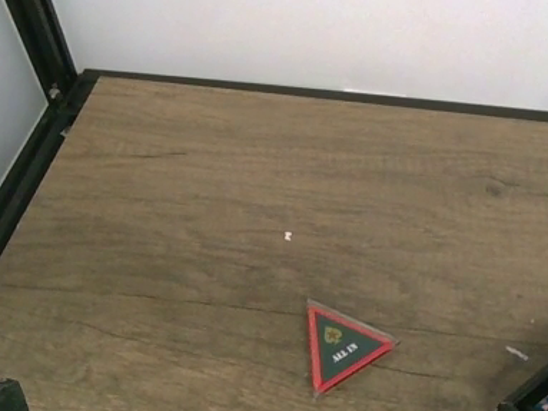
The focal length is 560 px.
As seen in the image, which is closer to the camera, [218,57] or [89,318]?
[89,318]

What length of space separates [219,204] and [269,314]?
10.9 centimetres

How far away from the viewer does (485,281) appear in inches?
16.08

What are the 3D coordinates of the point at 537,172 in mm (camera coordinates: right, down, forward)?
(226, -28, 475)

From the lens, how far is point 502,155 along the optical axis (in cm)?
48.8

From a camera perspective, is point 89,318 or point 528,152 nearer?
point 89,318

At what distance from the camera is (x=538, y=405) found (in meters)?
0.320

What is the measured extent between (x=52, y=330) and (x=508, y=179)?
14.88 inches

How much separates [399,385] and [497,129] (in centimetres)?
26.8

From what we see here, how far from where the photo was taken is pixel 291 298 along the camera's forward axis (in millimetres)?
403

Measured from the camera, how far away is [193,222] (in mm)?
448

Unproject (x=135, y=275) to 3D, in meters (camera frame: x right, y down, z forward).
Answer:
(-0.103, 0.052, 0.418)

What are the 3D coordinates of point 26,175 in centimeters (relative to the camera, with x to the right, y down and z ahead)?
(-22.2, -2.7, 50.6)

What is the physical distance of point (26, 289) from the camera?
411 mm

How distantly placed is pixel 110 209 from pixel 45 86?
0.722ft

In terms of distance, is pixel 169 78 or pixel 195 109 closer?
pixel 195 109

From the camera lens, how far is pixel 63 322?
0.395 m

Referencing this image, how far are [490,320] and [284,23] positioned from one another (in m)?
0.315

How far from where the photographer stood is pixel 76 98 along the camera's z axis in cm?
57.5

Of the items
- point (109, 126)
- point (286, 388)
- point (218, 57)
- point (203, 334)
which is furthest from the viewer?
point (218, 57)

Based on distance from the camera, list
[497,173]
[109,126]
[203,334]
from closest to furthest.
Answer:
[203,334] < [497,173] < [109,126]

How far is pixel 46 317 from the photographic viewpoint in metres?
0.397

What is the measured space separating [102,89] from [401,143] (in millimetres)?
293
